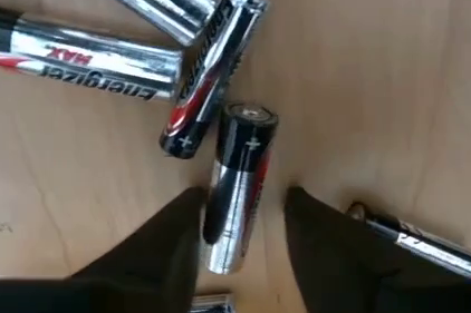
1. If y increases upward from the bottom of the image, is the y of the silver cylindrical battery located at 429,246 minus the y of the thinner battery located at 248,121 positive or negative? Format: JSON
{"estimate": "negative"}
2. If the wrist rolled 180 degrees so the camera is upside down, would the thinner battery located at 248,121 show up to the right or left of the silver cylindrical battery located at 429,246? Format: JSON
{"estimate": "right"}
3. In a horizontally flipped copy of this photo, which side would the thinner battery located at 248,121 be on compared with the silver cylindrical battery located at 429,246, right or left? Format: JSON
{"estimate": "right"}
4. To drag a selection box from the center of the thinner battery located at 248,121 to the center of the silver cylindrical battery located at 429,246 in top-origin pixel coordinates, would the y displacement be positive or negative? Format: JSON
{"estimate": "positive"}
